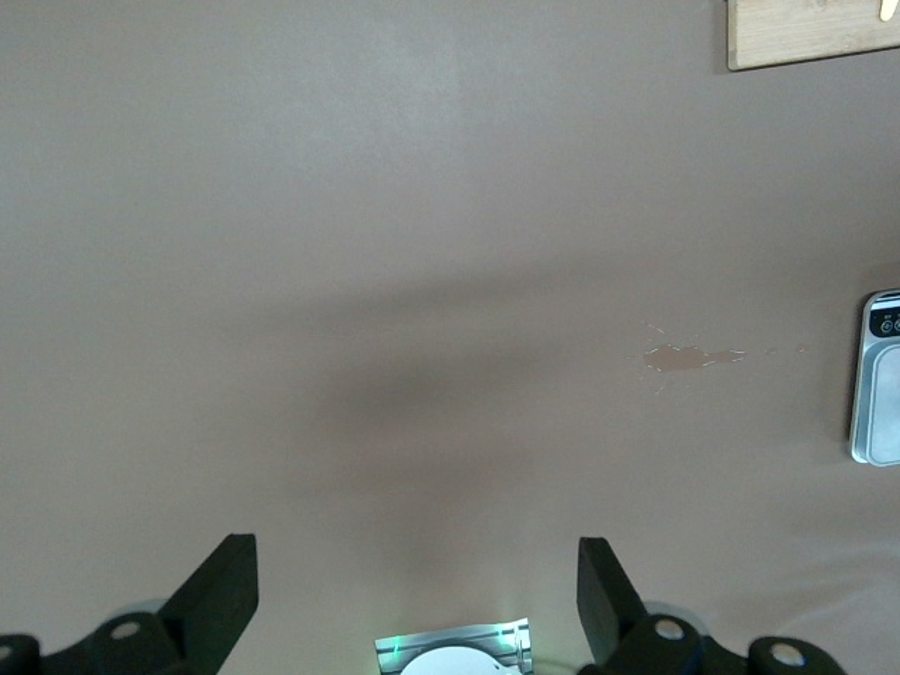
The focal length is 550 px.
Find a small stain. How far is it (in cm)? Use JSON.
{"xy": [670, 357], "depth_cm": 58.9}
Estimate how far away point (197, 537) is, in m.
0.62
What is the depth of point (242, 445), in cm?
58.9
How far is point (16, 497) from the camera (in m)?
0.59
